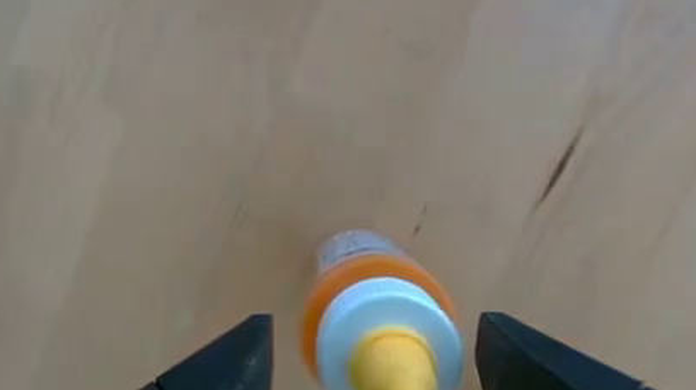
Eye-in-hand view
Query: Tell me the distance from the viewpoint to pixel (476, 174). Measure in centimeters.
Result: 19
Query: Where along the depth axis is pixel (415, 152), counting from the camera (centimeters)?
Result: 19
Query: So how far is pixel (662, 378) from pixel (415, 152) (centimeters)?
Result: 12
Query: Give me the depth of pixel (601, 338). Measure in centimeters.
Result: 20
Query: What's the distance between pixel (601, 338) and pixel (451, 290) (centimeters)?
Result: 6
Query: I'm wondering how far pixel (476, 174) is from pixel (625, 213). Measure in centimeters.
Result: 5
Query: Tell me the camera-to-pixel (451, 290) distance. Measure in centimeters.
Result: 20
